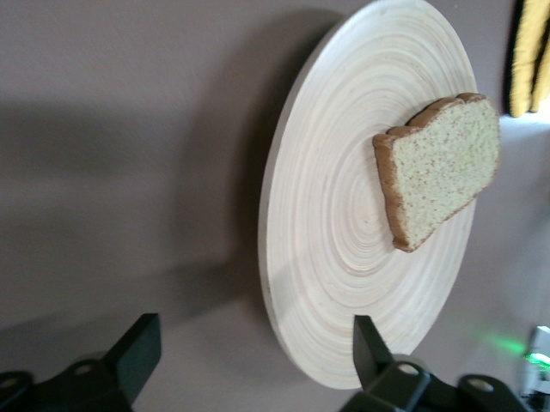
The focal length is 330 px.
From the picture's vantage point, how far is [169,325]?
0.189 m

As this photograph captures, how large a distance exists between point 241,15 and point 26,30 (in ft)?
0.350

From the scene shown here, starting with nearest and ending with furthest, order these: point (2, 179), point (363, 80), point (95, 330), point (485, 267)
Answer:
point (2, 179)
point (95, 330)
point (363, 80)
point (485, 267)

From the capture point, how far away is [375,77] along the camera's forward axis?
0.804 ft

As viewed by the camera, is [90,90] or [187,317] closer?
[90,90]

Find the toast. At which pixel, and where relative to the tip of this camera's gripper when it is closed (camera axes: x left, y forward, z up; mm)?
(442, 167), offset (-161, 140, 101)

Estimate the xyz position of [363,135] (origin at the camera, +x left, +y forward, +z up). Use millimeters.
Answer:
(-68, 264, 59)

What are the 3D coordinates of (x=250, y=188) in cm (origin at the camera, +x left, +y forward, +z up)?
(1.7, 21.4, 1.4)

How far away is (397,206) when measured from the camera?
0.295 metres

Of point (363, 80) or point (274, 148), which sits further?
point (363, 80)

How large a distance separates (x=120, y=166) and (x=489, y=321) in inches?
29.78

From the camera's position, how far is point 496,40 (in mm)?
466

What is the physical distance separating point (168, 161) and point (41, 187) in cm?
5.7

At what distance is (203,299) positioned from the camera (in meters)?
0.202

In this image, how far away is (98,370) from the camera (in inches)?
4.14

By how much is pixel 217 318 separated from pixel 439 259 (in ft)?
0.857

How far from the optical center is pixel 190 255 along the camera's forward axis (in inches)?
7.52

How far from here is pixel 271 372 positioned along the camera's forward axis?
0.835ft
